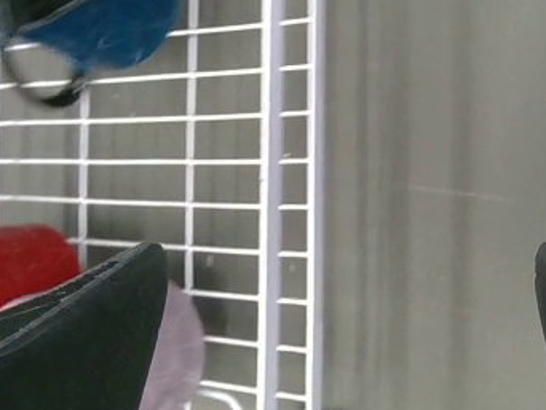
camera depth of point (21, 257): 39.5 cm
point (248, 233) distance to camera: 41.8 cm
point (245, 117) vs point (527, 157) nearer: point (527, 157)
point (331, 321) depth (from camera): 38.9 cm
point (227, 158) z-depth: 42.6 cm
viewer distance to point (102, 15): 34.8 cm
